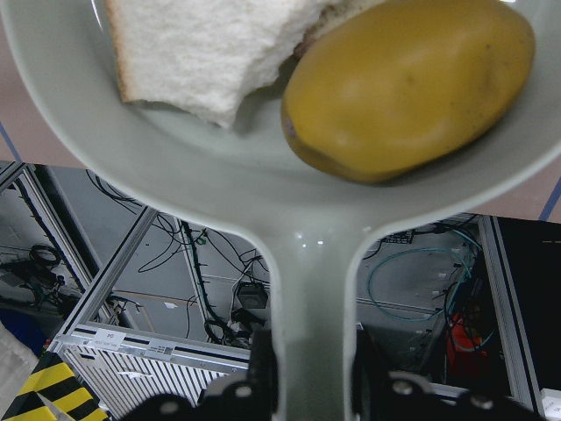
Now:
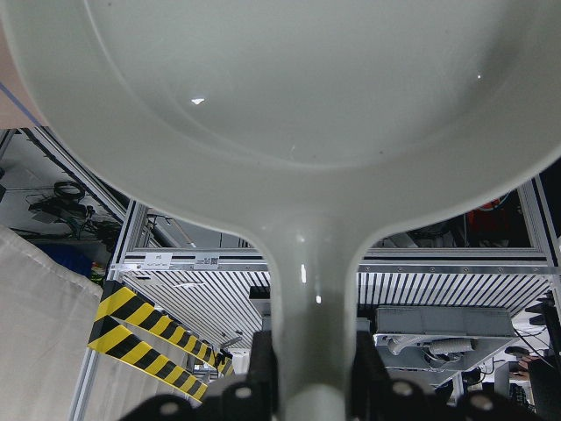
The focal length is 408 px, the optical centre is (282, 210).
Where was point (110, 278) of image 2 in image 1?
[50, 349]
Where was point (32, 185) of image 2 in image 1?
[10, 243]
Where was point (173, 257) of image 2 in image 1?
[125, 338]
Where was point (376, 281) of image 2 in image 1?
hidden
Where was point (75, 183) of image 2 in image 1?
[53, 249]
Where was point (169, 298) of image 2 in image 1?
[110, 387]
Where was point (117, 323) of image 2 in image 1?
[43, 403]
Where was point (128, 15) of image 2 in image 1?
out of view
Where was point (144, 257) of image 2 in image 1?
[94, 333]
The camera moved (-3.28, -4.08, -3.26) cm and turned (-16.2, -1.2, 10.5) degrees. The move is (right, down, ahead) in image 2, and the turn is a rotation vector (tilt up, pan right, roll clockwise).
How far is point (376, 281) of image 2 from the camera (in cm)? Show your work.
Match in image 1: hidden, so can't triangulate
Depth by eye: about 105.8 cm
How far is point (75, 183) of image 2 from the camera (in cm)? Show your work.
Match in image 1: (53, 249)
Lens distortion: small
Corrected for the turn = (53, 249) rotated by (16.2, 1.2, -10.5) degrees = (65, 174)
Shift in x = 65 - 75 = -10 px
Pixels from centre = 65 - 282 = -217 px
Depth = (focal length * move right - pixels from centre * move ahead) / shift = (408 * (-3.28) - (-217) * (-3.26)) / (-10) = (-1338.24 - 707.42) / (-10) = -2045.66 / (-10) = 204.6 cm
